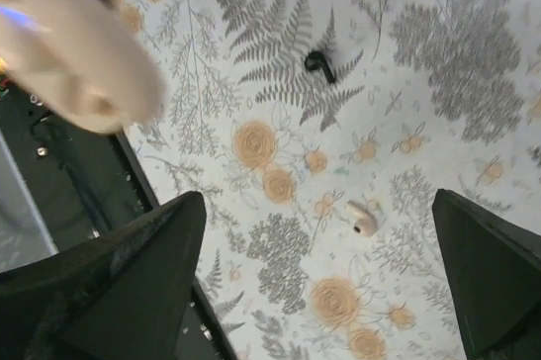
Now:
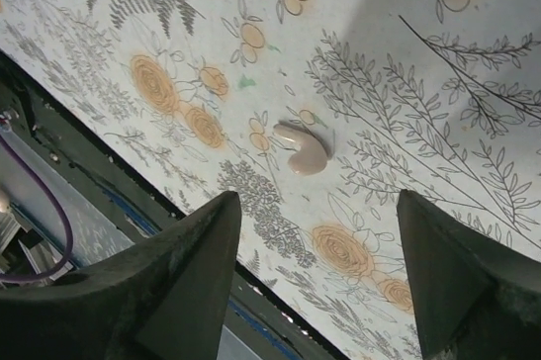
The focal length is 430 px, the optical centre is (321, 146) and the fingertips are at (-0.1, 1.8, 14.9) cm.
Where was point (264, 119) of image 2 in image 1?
[338, 196]
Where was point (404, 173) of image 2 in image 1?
[417, 253]
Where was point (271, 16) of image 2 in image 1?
[387, 146]
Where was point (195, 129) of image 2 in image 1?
[267, 184]
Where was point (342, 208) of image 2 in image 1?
[358, 268]
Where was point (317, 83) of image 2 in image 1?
[393, 189]
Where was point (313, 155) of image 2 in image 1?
[362, 228]
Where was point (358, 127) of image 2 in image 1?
[404, 220]
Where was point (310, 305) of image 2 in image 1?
[263, 352]
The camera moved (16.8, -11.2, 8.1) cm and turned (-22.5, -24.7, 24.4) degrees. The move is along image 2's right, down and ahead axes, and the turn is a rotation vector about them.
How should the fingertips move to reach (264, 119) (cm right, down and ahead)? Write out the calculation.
Match in image 1: (338, 196)
Lens distortion: small
With the camera's turn undone = (338, 196) rotated by (22.5, 24.7, -24.4) degrees = (524, -37)
Shift in x = 524 − 264 = 260 px
Pixels from centre = 524 − 321 = 203 px
Depth = (focal length × move right − pixels from centre × move ahead) / shift = (430 × 16.8 − 203 × 8.1) / 260 = (7224 − 1644.3) / 260 = 5579.7 / 260 = 21.5 cm
Right of the camera = (x − centre x) × depth / focal length = (264 − 321) × 21.5 / 430 = -2.9 cm
Down from the camera = (y − centre y) × depth / focal length = (119 − 146) × 21.5 / 430 = -1.4 cm
Offset = (right, down, depth) − fingertips = (-2.9, -1.4, 21.5) − (-0.1, 1.8, 14.9) = (-2.8, -3.2, 6.6) cm
Would closing now pinch that exact spot? no
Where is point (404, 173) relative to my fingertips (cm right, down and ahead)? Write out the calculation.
Match in image 1: (417, 253)
Lens distortion: small
With the camera's turn undone = (417, 253) rotated by (22.5, 24.7, -24.4) degrees = (652, -19)
Shift in x = 652 − 404 = 248 px
Pixels from centre = 652 − 321 = 331 px
Depth = (focal length × move right − pixels from centre × move ahead) / shift = (430 × 16.8 − 331 × 8.1) / 248 = (7224 − 2681.1) / 248 = 4542.9 / 248 = 18.3 cm
Right of the camera = (x − centre x) × depth / focal length = (404 − 321) × 18.3 / 430 = 3.5 cm
Down from the camera = (y − centre y) × depth / focal length = (173 − 146) × 18.3 / 430 = 1.1 cm
Offset = (right, down, depth) − fingertips = (3.5, 1.1, 18.3) − (-0.1, 1.8, 14.9) = (3.6, -0.7, 3.4) cm
Would closing now pinch that exact spot? no
